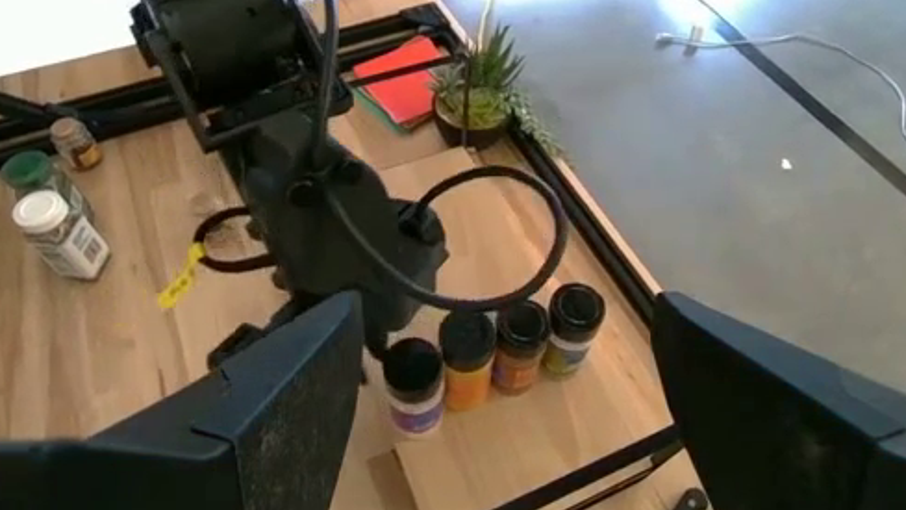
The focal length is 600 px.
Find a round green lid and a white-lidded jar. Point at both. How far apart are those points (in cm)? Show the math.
Round green lid: at (28, 165), depth ~ 61.2 cm
White-lidded jar: at (69, 245), depth ~ 60.5 cm
Difference across the image ~ 9.4 cm
Depth difference = 61.2 - 60.5 = 0.7 cm
Distance = sqrt(difference across the image**2 + depth difference**2) = sqrt(9.4**2 + 0.7**2) = 9.4 cm
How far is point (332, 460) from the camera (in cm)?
8.8
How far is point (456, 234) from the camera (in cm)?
64.9
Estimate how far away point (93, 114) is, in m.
0.784
